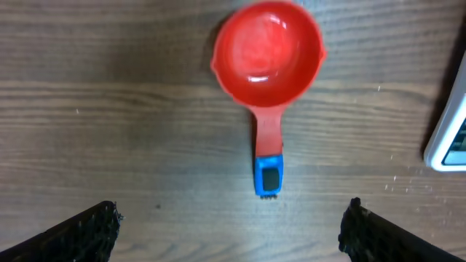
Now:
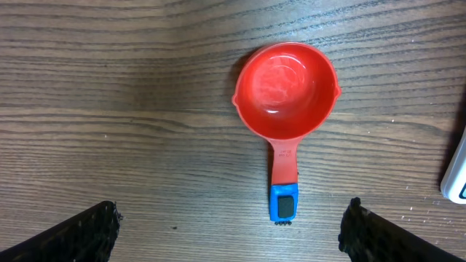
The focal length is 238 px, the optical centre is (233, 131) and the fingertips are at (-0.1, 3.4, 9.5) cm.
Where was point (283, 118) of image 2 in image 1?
[266, 86]
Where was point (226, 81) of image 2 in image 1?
[205, 48]
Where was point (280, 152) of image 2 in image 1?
[264, 122]
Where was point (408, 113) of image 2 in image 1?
[395, 80]
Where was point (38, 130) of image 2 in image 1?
[1, 106]
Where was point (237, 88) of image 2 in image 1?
[215, 52]
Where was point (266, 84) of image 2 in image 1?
[248, 48]
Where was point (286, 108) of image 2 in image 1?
[269, 75]
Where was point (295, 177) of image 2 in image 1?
[279, 149]
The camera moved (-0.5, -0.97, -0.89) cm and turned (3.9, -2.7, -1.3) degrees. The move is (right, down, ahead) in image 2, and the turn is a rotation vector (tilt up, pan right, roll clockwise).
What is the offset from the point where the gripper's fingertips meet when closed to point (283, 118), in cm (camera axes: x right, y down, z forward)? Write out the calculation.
In image 1: (266, 86)
Lens distortion: small
With the camera's turn undone = (266, 86) rotated by (-3.9, 2.7, 1.3) degrees = (278, 103)
Disparity in y = 103 - 118 = -15 px
Pixels from centre = 103 - 131 = -28 px
Depth = (focal length * move down - pixels from centre * move ahead) / disparity = (238 * (-0.97) - (-28) * (-0.89)) / (-15) = (-230.86 - 24.92) / (-15) = -255.78 / (-15) = 17.1 cm
Right of the camera = (x - centre x) * depth / focal length = (283 - 233) * 17.1 / 238 = 3.6 cm
Down from the camera = (y - centre y) * depth / focal length = (118 - 131) * 17.1 / 238 = -0.9 cm
From the fingertips = (right, down, depth) - fingertips = (3.6, -0.9, 17.1) - (-0.1, 3.4, 9.5) = (3.7, -4.3, 7.6) cm
Between the fingers? no
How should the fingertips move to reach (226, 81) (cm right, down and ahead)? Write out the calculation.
In image 1: (205, 48)
Lens distortion: small, but the parallax is too slight for a reliable depth
Depth ~ 17.8 cm
Right of the camera = (x - centre x) * depth / focal length = (226 - 233) * 17.8 / 238 = -0.5 cm
Down from the camera = (y - centre y) * depth / focal length = (81 - 131) * 17.8 / 238 = -3.7 cm
From the fingertips = (right, down, depth) - fingertips = (-0.5, -3.7, 17.8) - (-0.1, 3.4, 9.5) = (-0.4, -7.1, 8.3) cm
Between the fingers? no
